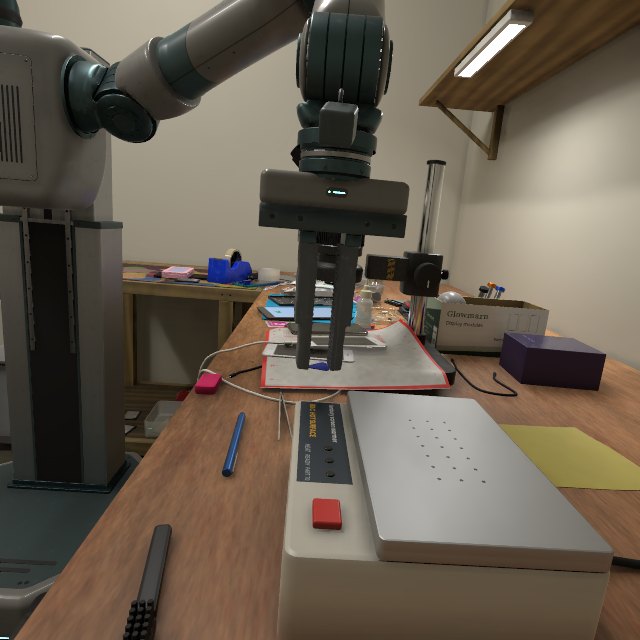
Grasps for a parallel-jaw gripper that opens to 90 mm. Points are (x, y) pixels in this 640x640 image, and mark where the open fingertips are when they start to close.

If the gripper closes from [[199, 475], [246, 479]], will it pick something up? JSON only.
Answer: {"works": false, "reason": "slips"}

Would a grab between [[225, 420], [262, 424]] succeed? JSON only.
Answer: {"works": false, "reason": "off_balance"}

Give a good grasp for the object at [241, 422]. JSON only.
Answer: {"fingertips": [[219, 441], [250, 443]]}

